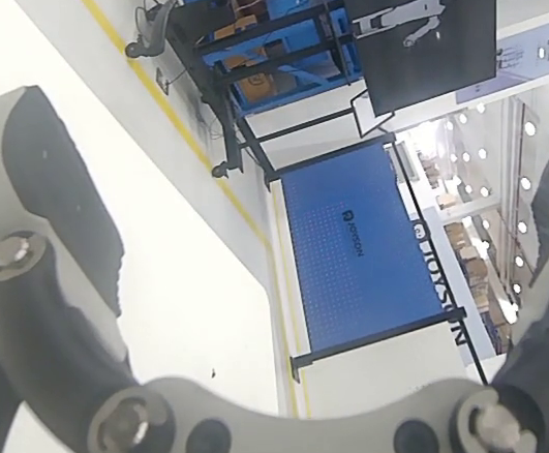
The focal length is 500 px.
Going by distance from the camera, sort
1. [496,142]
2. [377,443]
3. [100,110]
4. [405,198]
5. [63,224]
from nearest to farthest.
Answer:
[377,443] < [63,224] < [100,110] < [405,198] < [496,142]

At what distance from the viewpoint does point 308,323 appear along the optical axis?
11.619ft

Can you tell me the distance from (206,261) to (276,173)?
11.309 ft

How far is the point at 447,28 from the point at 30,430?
253.9 cm

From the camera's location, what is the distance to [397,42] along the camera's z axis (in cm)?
244.8

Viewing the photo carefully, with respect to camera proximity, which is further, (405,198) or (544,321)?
(405,198)

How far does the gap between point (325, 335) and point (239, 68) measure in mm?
1820

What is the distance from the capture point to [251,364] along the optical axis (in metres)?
0.819

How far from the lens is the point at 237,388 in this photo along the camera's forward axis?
74.0cm

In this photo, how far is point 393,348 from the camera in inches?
130.11

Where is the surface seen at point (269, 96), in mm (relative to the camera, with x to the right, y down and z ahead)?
(-44, -924, 3505)

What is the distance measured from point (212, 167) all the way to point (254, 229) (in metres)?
0.778

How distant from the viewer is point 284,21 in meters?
2.515

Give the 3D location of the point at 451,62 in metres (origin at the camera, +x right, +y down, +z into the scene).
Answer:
(0.991, -0.895, 2.588)

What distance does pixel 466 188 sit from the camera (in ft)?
19.309

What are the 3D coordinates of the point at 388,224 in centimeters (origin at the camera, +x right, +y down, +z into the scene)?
(83.1, -0.7, 366.3)

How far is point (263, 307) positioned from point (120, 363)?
0.868 metres

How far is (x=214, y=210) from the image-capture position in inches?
114.45

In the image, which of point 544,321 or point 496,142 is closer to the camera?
point 544,321

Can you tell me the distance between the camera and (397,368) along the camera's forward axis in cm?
325.2

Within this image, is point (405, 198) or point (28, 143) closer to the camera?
point (28, 143)

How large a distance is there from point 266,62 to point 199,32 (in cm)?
44.9

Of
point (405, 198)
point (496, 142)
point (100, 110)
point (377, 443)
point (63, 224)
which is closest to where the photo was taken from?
point (377, 443)
